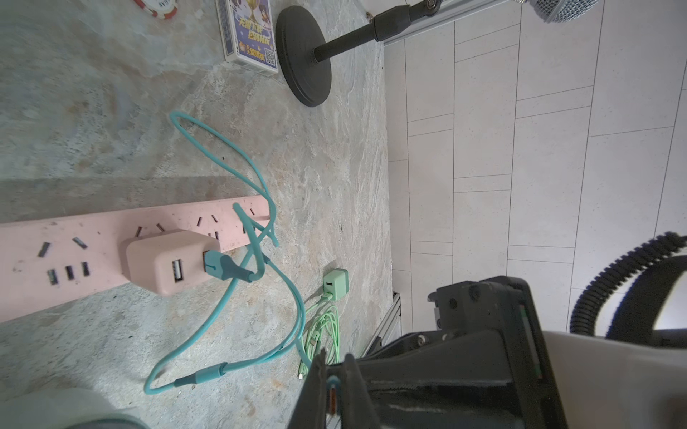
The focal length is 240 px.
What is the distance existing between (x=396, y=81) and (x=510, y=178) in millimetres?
375

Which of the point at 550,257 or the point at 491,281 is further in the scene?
the point at 550,257

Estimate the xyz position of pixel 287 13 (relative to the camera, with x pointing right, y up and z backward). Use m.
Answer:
(-0.056, 0.246, -0.297)

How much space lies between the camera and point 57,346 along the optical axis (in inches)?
5.69

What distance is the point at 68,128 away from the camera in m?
0.146

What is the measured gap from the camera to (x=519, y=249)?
620mm

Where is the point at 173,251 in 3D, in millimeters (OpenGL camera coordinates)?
(-89, -13, -133)

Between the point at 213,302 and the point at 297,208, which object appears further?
the point at 297,208

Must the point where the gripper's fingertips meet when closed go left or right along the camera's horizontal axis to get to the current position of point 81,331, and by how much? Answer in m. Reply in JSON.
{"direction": "left", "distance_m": 0.162}

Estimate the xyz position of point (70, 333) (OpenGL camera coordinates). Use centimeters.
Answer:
(-16.4, -6.3, -14.9)

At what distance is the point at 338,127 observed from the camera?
1.407ft

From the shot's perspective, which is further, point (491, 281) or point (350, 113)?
point (350, 113)

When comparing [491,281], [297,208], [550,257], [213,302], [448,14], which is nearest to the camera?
[491,281]

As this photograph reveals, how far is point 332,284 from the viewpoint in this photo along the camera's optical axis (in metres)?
0.393

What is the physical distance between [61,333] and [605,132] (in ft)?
2.782

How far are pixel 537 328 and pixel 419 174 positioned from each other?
619 millimetres

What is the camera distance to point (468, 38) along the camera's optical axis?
563 mm

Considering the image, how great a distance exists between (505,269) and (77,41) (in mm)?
828

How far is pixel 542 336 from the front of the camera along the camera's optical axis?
120 mm

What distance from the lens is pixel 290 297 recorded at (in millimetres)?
331

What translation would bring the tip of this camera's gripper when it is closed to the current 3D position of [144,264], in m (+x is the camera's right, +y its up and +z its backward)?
(-0.103, 0.031, -0.036)

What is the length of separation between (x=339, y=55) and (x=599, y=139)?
566 mm

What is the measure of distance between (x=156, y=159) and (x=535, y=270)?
31.49 inches

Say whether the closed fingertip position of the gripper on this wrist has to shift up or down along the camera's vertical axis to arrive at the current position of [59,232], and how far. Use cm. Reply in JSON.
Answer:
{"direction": "up", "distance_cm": 4.7}

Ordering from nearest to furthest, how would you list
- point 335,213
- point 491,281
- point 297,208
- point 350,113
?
point 491,281
point 297,208
point 335,213
point 350,113

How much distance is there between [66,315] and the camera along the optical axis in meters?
0.148

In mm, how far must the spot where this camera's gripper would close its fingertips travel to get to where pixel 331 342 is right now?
368
